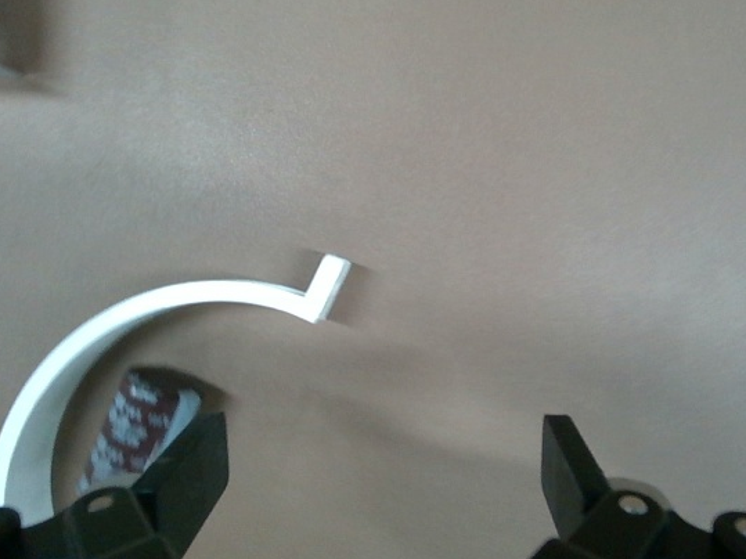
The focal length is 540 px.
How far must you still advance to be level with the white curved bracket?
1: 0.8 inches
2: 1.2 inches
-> 2
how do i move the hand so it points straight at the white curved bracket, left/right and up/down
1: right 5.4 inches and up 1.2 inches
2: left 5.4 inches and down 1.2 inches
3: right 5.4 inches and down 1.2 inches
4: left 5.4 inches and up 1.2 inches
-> 2
